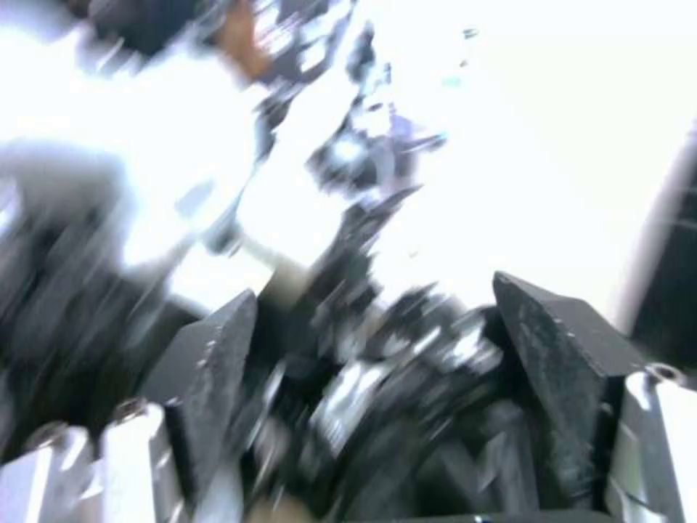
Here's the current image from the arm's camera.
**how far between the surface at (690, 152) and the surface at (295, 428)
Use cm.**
59.5 centimeters

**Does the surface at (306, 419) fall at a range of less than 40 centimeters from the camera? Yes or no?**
no

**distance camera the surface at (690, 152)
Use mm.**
405 millimeters

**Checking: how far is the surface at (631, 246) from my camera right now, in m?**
0.450 meters

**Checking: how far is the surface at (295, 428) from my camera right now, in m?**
0.575 meters

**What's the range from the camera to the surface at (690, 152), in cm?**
40.5 centimeters

